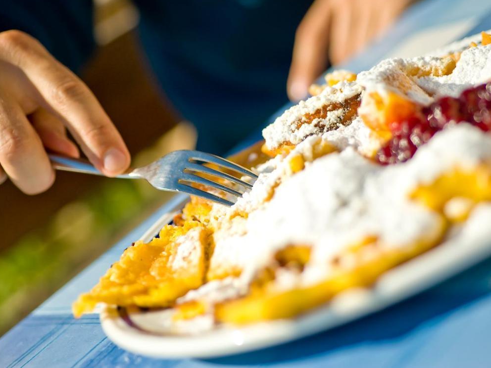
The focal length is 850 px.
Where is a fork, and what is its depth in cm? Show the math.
Pixel: (177, 174)
Edge pixels: (50, 159), (253, 180)
Size in the image = sqrt((253 - 50)^2 + (180 - 159)^2) = 204 px
Real size ≈ 12.4 cm
Distance from the camera = focal length * real size / size in the image = 850 * 12.4 / 204 = 51.7 cm
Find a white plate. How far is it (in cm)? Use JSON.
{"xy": [350, 300], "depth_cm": 35.2}
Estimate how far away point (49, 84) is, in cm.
56.1
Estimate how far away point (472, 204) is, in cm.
36.0
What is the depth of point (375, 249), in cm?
35.9
